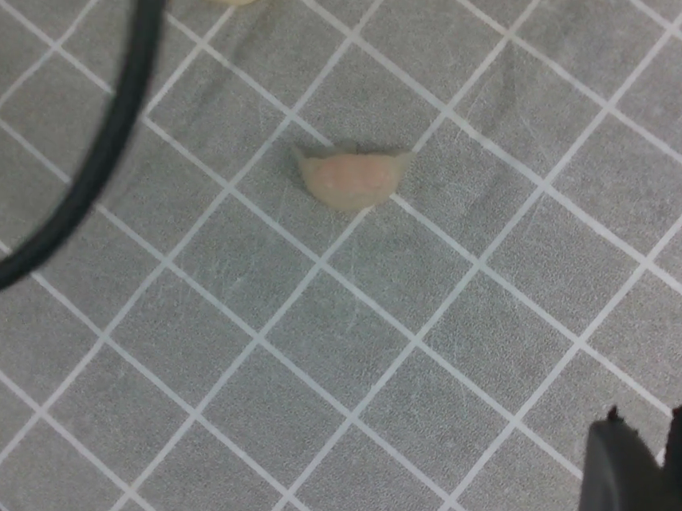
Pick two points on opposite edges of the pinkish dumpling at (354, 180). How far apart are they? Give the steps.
Real size ≈ 3.7 cm
Edge pixels: (303, 178), (399, 182)
Apparent size = √((399 − 303)² + (182 − 178)²) = 96 px
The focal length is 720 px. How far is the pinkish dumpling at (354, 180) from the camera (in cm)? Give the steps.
Depth = focal length × real size ÷ apparent size = 720 × 3.7 ÷ 96 = 27.8 cm
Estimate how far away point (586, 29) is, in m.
0.287
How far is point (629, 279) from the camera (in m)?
0.278
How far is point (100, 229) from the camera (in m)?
0.293
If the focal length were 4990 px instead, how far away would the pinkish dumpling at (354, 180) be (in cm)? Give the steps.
Depth = focal length × real size ÷ apparent size = 4990 × 3.7 ÷ 96 = 192.3 cm
